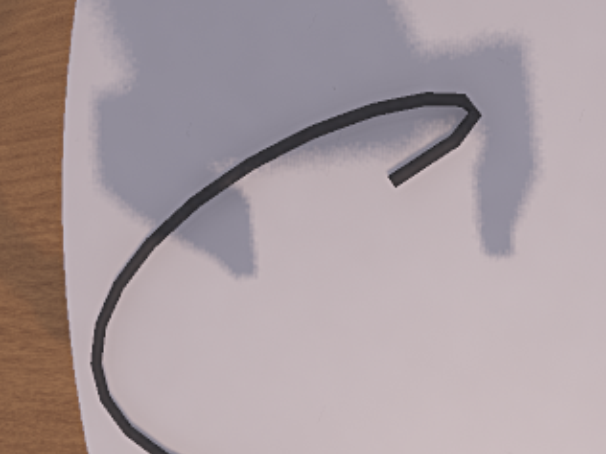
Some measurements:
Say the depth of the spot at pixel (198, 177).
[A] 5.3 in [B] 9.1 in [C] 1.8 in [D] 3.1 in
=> [B] 9.1 in
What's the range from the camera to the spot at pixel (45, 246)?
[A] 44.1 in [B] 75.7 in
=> [A] 44.1 in
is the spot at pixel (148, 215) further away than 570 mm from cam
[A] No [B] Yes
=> [A] No
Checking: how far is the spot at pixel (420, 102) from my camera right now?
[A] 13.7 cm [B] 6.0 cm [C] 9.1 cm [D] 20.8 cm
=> [D] 20.8 cm
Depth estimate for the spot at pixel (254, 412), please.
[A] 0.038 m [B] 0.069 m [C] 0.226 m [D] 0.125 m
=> [C] 0.226 m
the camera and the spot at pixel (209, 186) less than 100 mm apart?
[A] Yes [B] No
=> [B] No
